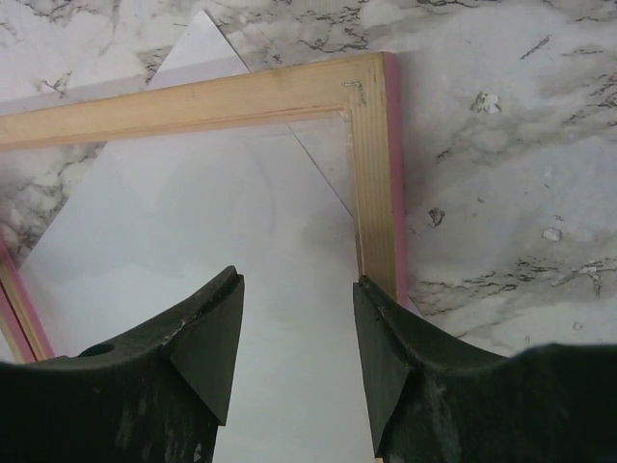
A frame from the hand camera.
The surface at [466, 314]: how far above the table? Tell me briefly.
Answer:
Its height is 0.0cm.
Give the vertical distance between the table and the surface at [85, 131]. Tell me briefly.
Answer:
It's 2.1cm up.
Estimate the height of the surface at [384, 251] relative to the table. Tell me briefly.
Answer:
Its height is 1.5cm.
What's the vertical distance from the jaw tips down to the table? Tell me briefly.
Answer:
I'd estimate 3.5cm.
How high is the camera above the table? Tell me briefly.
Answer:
It's 15.0cm up.
